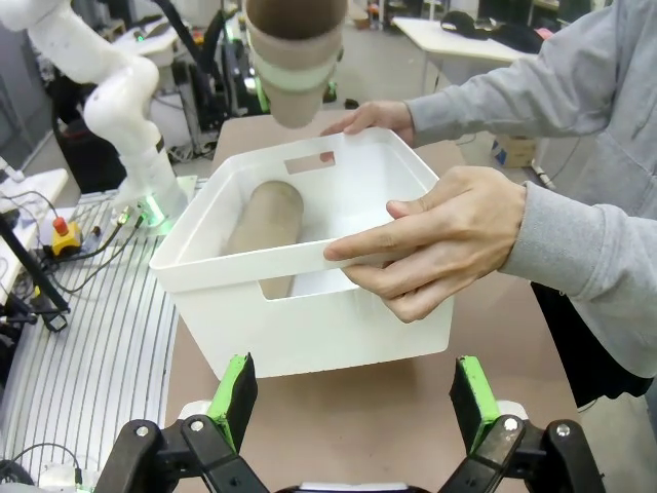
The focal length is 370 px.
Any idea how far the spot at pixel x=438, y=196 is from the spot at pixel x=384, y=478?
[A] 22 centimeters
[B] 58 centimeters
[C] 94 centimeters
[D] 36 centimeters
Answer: [D] 36 centimeters
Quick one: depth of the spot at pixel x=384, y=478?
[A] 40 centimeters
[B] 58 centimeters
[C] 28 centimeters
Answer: [A] 40 centimeters
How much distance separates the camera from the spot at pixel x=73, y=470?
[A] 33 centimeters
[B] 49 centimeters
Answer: [B] 49 centimeters
